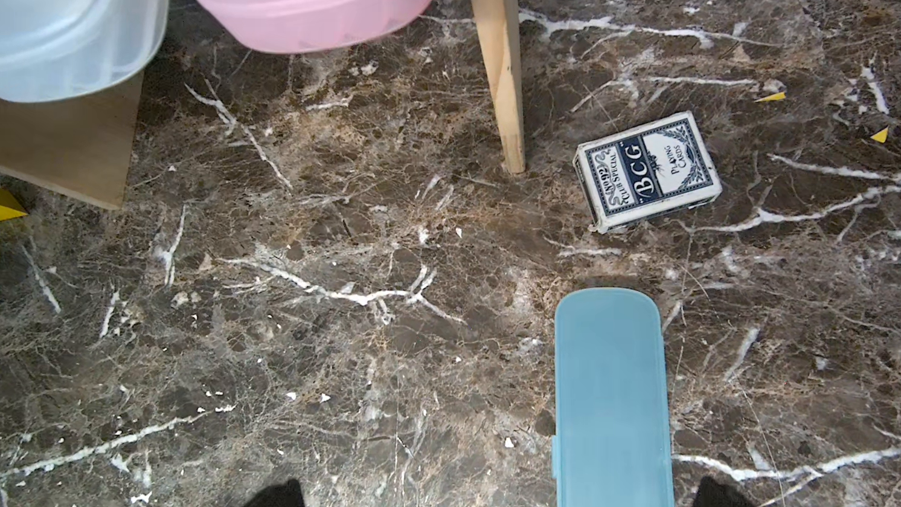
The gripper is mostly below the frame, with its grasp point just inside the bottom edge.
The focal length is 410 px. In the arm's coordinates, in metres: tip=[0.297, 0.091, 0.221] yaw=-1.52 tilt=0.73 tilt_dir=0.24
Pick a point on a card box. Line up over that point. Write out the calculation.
Card box: at (646, 168)
Where the gripper would land: (540, 419)
Error right in the image ≈ 0.084 m
Error up in the image ≈ 0.171 m
Image right, in the arm's axes = (cos(yaw), sin(yaw)) = (cos(-1.52), sin(-1.52)) = (0.051, -0.999)
Image up, in the arm's axes = (-sin(yaw), cos(yaw)) = (0.999, 0.051)
Move = error right * image right + error up * image up = 0.084 * (0.051, -0.999) + 0.171 * (0.999, 0.051) = (0.175, -0.075) m
New position = tip + move = (0.297, 0.091) + (0.175, -0.075) = (0.472, 0.016) m
Length of the move = sqrt(0.175^2 + (-0.075)^2) = 0.190 m
Lined up already (within 0.02 m)? 0.190 >= 0.02, so no
